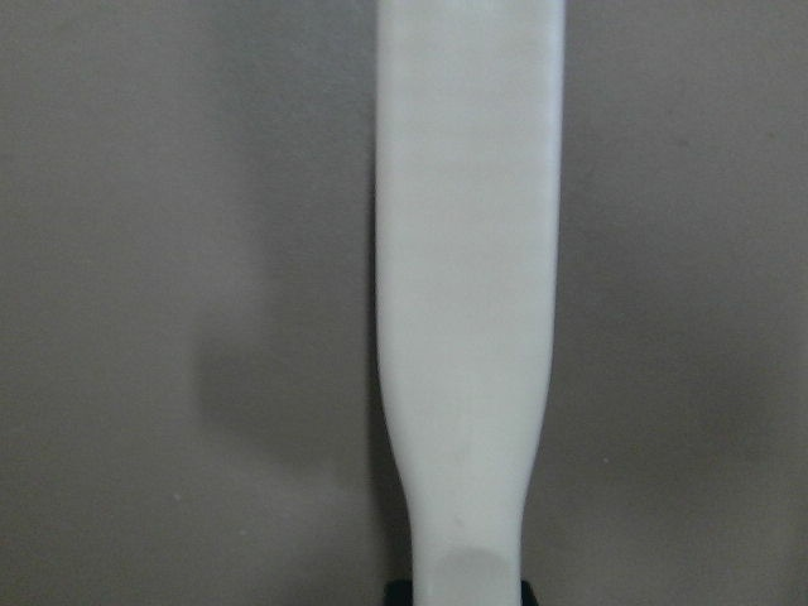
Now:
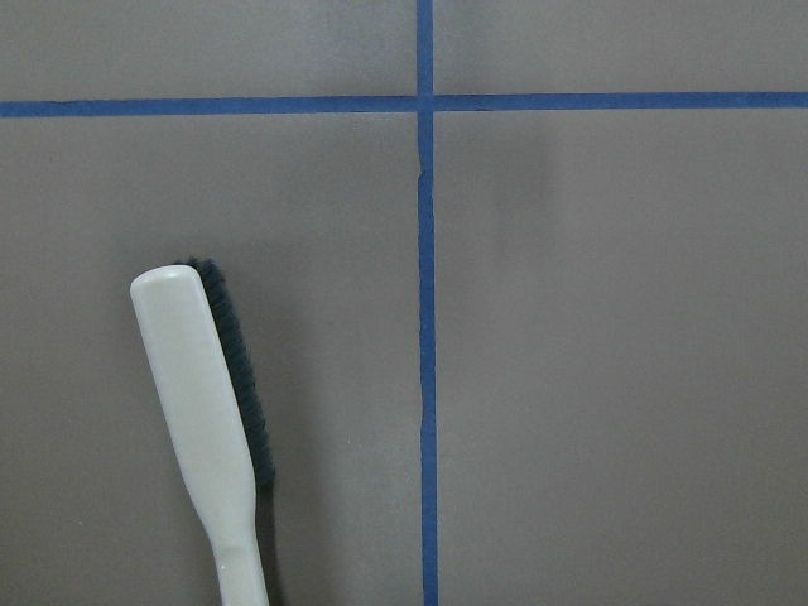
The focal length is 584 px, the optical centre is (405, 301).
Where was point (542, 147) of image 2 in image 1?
out of view
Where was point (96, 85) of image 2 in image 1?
out of view
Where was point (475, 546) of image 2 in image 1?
out of view
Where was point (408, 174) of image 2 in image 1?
out of view
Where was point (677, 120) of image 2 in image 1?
out of view
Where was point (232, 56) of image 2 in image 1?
out of view
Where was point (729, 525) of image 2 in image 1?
out of view
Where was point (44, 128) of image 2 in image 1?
out of view
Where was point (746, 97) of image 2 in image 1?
out of view
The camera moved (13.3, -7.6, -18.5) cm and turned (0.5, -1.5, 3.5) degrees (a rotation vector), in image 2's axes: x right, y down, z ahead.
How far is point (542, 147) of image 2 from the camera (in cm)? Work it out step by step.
Match in image 1: out of view, so can't triangulate
Depth ≈ 36.6 cm
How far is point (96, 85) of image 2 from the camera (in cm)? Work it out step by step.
Match in image 1: out of view, so can't triangulate
Depth ≈ 36.0 cm
